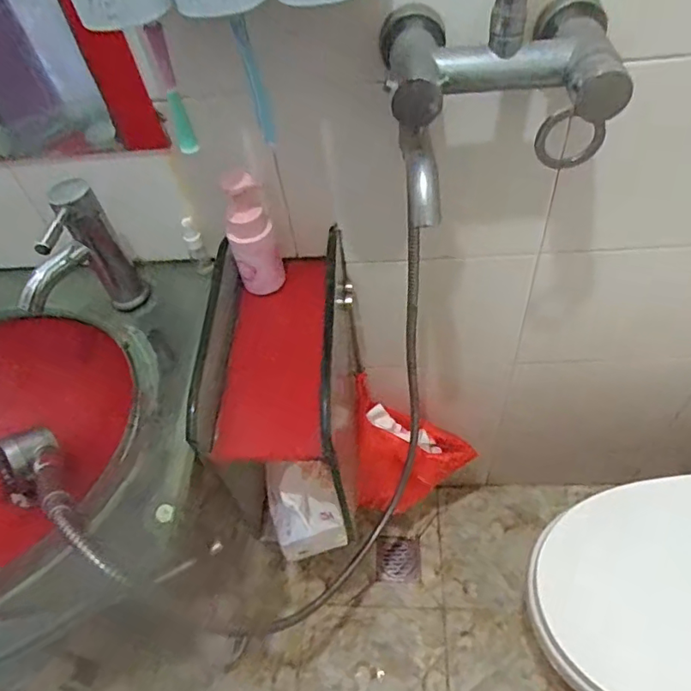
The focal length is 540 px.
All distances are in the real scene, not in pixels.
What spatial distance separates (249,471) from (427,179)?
2.717 ft

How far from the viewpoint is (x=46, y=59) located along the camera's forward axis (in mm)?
1611

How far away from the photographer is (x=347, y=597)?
1.171m

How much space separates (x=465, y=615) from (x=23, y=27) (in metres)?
1.956

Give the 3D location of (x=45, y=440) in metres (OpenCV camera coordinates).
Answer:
(-0.379, 0.119, 0.679)

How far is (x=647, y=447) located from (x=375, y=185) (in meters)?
0.868

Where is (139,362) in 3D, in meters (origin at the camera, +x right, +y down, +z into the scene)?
(-0.267, 0.022, 0.698)

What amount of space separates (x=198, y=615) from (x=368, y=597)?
0.357m

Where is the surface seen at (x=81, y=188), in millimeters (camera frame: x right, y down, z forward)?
(-303, -181, 620)

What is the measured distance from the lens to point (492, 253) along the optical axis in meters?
0.735

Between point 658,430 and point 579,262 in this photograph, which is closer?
point 579,262

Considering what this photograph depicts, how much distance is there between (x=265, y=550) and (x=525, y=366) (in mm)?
691

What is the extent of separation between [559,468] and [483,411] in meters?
0.317

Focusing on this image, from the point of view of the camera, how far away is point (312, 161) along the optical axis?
0.653m

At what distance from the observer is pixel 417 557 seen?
1.223 metres

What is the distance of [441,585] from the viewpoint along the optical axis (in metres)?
1.176

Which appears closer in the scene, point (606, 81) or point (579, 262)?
point (606, 81)

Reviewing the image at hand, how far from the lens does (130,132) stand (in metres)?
0.625

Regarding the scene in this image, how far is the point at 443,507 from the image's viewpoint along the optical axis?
1.280 metres

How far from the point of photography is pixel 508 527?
124.6 cm

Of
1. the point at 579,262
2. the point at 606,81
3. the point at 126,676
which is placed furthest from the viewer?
the point at 126,676

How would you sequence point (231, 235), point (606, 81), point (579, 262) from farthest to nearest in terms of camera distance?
point (579, 262) → point (231, 235) → point (606, 81)

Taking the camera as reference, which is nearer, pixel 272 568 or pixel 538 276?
pixel 538 276
